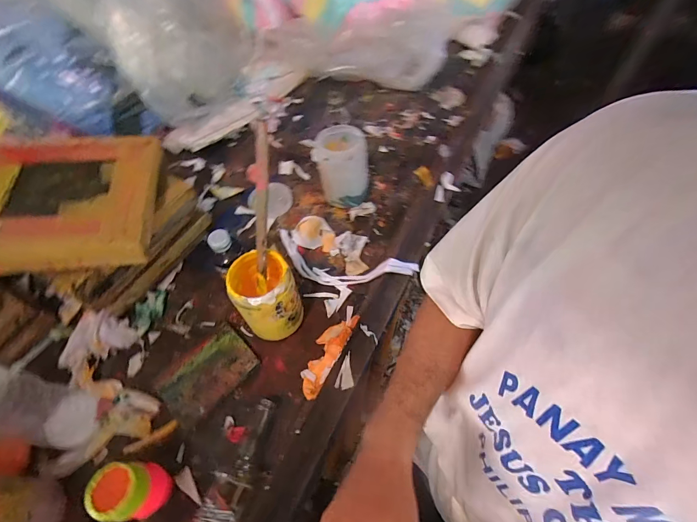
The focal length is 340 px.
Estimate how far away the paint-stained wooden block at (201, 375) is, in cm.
54.9
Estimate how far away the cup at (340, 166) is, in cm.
68.4
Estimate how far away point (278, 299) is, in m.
0.50
